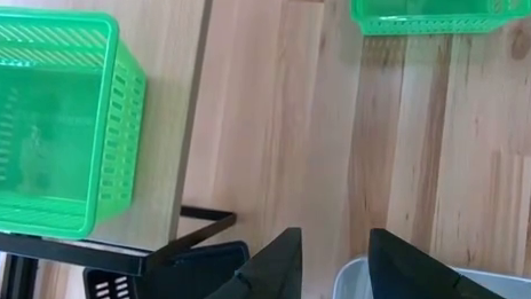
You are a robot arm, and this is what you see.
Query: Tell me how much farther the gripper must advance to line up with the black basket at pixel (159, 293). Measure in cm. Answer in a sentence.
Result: Counting only the direction the gripper points, the black basket at pixel (159, 293) is ahead of the jaw tips by 22.1 centimetres.
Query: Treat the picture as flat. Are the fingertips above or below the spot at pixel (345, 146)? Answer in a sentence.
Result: In the picture, the fingertips are below the spot at pixel (345, 146).
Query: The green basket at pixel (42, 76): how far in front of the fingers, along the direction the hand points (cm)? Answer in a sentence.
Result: The gripper's remaining advance to be level with the green basket at pixel (42, 76) is 15.7 centimetres.
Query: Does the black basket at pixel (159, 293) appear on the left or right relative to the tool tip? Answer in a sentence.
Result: Relative to the end effector, the black basket at pixel (159, 293) falls on the left.
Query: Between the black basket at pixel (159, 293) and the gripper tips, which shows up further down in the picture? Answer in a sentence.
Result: The black basket at pixel (159, 293) is further down in the picture.
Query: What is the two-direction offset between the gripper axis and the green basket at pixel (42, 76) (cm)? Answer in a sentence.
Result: To face the green basket at pixel (42, 76) head-on, the hand should translate 18.8 centimetres to the left and 3.8 centimetres up.
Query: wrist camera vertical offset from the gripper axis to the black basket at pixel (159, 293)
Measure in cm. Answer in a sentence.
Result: Looking through the wrist camera, the vertical separation between the gripper's forward line and the black basket at pixel (159, 293) is 18.3 centimetres down.
